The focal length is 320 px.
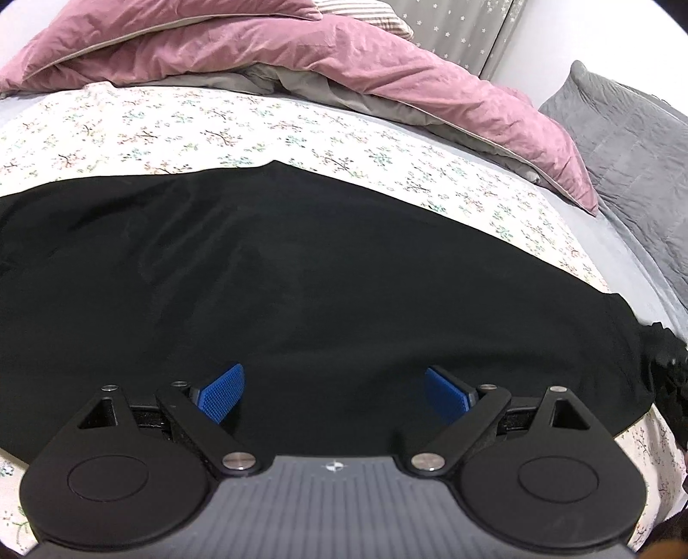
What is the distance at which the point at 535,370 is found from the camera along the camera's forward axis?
0.226 m

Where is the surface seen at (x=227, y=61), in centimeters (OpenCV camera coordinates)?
(-20.4, -44.7, 46.5)

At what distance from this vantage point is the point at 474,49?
1634 mm

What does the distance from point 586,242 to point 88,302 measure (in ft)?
2.814

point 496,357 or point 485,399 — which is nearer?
point 485,399

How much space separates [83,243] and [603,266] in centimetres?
84.6

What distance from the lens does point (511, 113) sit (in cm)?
62.7

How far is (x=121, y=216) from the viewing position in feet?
0.662

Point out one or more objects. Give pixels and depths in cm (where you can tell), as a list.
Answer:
- starred grey curtain (455, 30)
- black pants (300, 275): 21.4 cm
- grey quilted pillow (623, 142)
- rumpled pink duvet (387, 72): 53.7 cm

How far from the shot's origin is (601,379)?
24.9cm

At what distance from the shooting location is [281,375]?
16.6 centimetres

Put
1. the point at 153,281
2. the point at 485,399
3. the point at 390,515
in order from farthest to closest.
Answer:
the point at 153,281 > the point at 485,399 > the point at 390,515

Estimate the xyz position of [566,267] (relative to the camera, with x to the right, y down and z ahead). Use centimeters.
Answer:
(38.3, -4.8, 42.7)

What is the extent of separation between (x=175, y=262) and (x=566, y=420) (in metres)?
0.223

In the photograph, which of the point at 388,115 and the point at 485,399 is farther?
the point at 388,115

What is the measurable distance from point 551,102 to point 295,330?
183.8 cm

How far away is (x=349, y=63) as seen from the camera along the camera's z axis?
1.685 feet

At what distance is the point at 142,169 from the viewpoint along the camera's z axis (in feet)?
0.897
